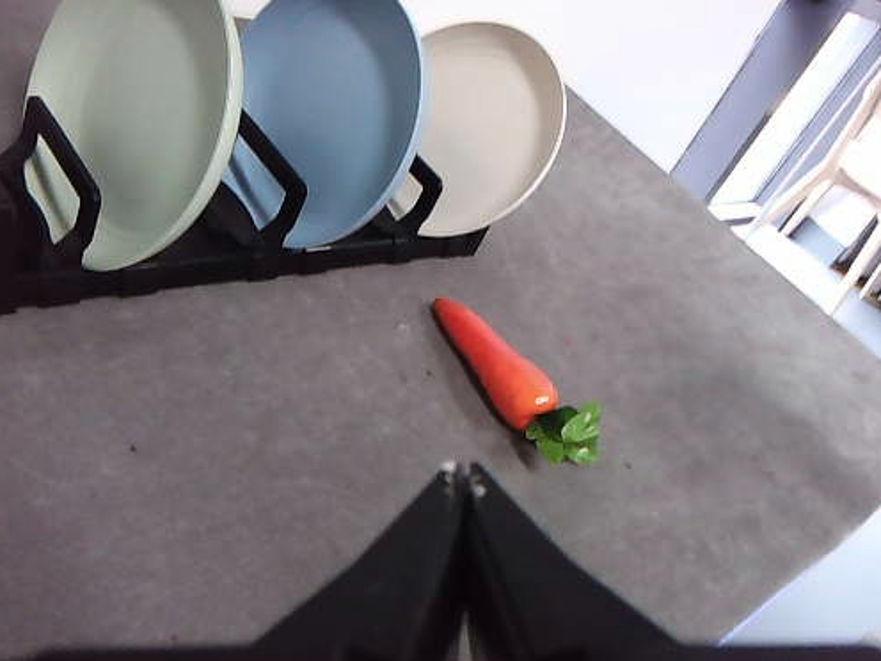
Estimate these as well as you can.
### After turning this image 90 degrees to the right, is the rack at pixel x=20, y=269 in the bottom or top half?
top

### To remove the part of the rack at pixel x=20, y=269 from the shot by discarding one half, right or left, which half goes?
left

